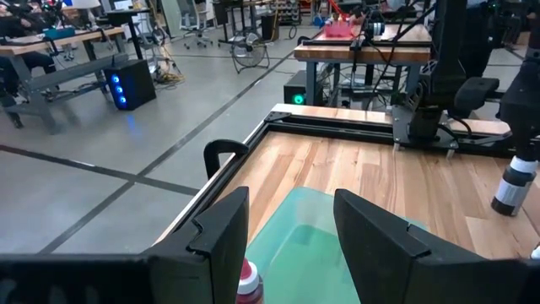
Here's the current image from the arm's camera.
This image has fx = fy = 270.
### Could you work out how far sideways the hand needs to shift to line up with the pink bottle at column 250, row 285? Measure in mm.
About 31 mm to the left, I think.

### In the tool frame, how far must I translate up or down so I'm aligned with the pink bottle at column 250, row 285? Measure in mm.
The gripper should go 151 mm down.

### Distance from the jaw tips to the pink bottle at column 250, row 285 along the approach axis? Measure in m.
0.106 m in the pointing direction.

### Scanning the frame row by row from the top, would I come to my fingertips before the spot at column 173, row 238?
Yes.

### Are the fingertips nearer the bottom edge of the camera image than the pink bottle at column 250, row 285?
No.

